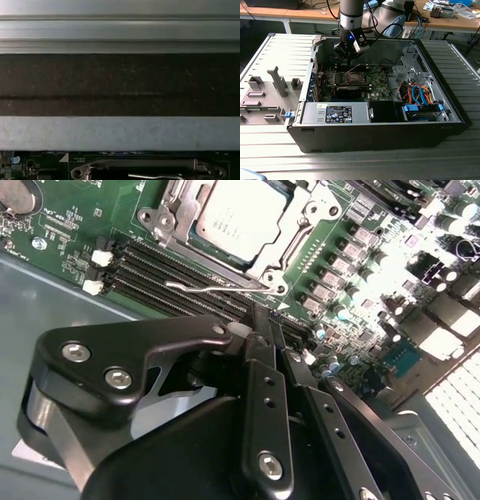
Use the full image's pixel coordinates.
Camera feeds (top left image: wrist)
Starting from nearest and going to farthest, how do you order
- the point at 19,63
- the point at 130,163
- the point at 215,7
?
the point at 19,63, the point at 130,163, the point at 215,7

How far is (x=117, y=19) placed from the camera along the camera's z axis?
0.236m

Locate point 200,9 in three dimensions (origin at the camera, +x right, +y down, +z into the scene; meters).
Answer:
(0.061, -0.062, 0.238)

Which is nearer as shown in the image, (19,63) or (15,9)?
(19,63)

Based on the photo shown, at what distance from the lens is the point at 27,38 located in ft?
0.762

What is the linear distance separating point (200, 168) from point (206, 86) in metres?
0.167

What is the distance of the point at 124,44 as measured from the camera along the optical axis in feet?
0.783

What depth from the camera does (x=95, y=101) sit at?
5.9cm

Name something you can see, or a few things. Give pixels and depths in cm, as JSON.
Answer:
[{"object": "case wall", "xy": [91, 84], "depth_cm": 5.7}]

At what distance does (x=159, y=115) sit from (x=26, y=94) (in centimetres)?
2.5

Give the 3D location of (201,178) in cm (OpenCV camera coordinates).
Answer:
(5.2, 5.7, 21.2)

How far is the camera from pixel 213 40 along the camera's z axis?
241 mm

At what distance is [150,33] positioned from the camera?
0.238m

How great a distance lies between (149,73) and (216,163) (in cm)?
17.7

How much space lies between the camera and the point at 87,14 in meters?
0.234

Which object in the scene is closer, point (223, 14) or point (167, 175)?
point (167, 175)

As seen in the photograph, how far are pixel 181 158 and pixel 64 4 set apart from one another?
0.140 meters

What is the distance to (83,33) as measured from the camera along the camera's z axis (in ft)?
0.771
